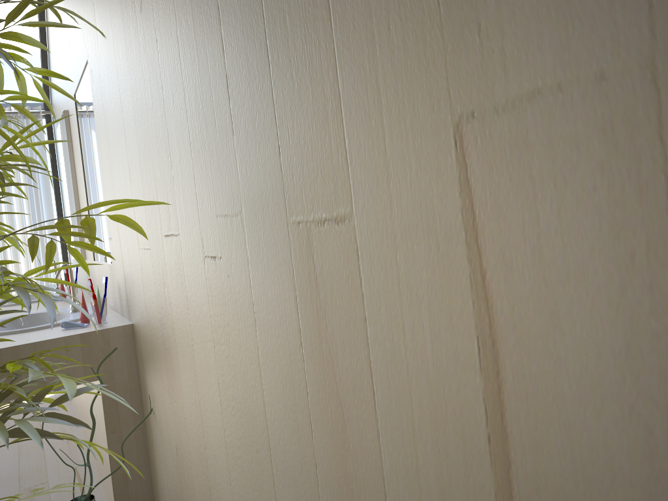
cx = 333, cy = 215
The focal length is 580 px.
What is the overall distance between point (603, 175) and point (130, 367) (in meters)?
2.03

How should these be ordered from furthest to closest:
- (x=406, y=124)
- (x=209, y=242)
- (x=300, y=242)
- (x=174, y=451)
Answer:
1. (x=174, y=451)
2. (x=209, y=242)
3. (x=300, y=242)
4. (x=406, y=124)

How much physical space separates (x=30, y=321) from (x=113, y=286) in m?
0.52

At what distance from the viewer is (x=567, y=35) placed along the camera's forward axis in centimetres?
39

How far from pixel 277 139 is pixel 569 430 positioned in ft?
1.78

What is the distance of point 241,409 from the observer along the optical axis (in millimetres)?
1101

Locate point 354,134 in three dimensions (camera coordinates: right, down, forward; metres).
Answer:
(0.02, -0.09, 0.64)

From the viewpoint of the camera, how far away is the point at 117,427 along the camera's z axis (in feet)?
6.77

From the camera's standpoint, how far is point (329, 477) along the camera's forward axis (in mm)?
794

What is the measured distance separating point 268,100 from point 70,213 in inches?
125

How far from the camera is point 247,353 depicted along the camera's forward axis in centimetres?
104

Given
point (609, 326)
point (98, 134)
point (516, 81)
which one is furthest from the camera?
point (98, 134)

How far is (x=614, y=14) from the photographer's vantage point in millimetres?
361

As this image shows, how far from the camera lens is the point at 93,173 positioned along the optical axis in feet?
8.73

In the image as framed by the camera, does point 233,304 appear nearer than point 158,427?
Yes

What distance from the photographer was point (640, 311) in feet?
1.20

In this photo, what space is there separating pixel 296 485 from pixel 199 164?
2.07 feet

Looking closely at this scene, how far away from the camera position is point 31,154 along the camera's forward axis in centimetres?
420

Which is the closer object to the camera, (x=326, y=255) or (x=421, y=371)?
(x=421, y=371)

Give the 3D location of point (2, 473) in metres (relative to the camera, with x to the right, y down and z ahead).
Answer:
(-1.64, 1.27, 2.85)

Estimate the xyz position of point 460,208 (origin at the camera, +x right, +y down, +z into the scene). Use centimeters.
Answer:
(11, -1, 50)

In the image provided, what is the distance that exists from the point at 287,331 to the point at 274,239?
14 centimetres

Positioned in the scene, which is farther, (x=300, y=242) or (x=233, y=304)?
(x=233, y=304)
